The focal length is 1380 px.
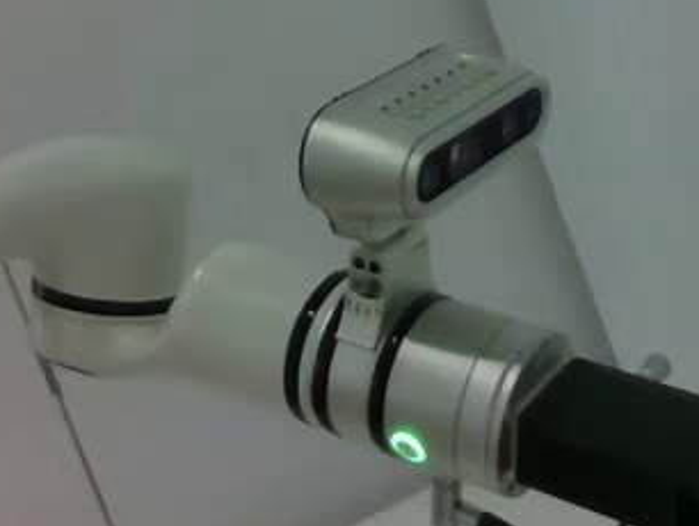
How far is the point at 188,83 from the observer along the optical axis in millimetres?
978

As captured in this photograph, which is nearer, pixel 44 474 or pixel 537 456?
pixel 537 456

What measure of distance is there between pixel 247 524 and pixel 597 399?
51.3 cm

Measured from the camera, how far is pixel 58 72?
946 mm

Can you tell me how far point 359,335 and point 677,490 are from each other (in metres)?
0.140

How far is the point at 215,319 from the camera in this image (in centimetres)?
60.1

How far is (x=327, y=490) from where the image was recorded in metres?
1.024

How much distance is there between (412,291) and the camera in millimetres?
567

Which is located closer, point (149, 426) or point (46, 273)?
point (46, 273)

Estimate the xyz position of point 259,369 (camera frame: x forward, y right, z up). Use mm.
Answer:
(592, -38, -45)

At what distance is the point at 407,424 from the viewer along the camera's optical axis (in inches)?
22.04

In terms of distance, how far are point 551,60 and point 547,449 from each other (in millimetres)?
506

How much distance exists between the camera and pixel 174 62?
0.973 meters

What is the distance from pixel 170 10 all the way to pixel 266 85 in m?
0.087

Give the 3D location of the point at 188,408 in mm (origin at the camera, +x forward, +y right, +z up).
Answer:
(977, -111, -100)

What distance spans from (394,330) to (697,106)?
1.336ft

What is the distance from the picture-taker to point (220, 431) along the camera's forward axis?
988 mm

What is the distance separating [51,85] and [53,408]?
21.8 cm

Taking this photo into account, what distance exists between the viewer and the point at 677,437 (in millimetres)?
521

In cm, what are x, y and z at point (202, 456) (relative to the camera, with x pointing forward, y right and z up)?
(98.6, -10.2, -13.5)

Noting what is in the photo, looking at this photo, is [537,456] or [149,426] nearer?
[537,456]
